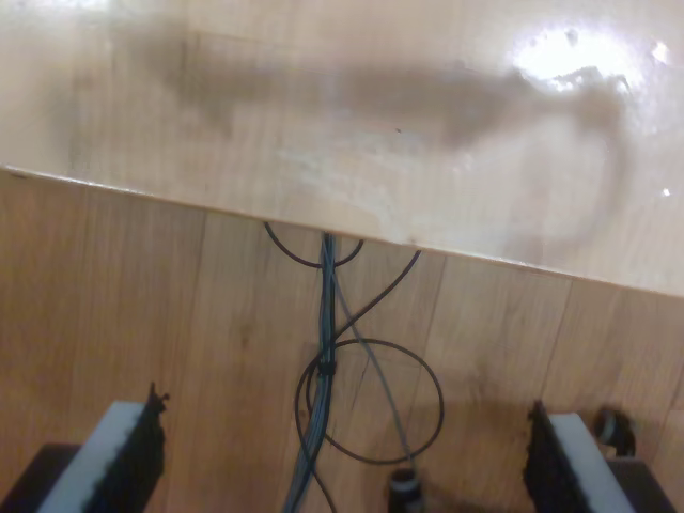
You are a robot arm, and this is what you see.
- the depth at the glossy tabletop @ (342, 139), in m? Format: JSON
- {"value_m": 0.247}
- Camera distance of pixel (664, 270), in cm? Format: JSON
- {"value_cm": 24.7}
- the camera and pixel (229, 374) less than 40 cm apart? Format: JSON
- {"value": false}
